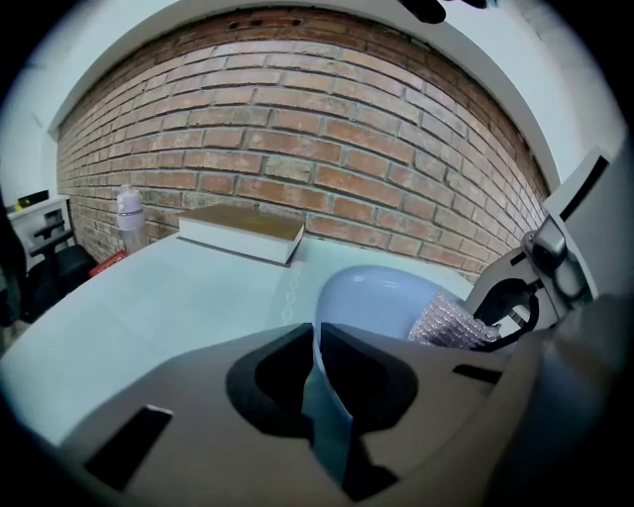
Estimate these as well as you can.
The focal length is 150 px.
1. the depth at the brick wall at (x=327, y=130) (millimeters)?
Roughly 293 millimeters.
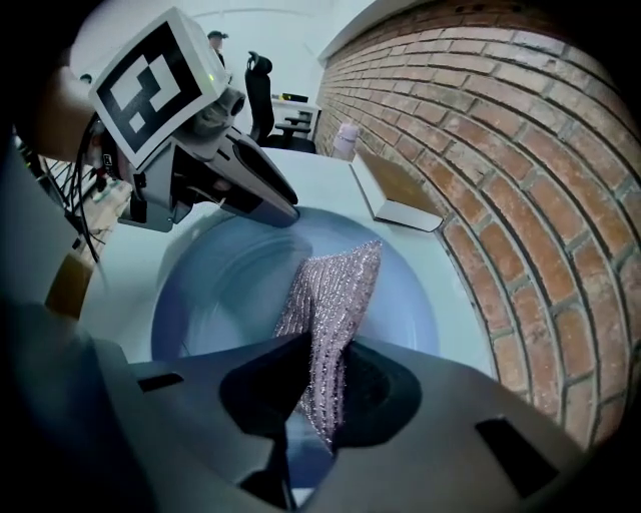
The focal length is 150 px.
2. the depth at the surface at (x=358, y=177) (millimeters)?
Roughly 320 millimeters.
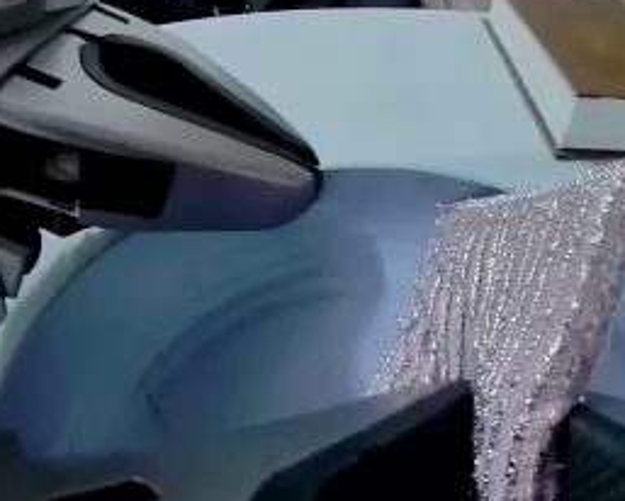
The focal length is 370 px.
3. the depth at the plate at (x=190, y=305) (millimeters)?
Roughly 148 millimeters.
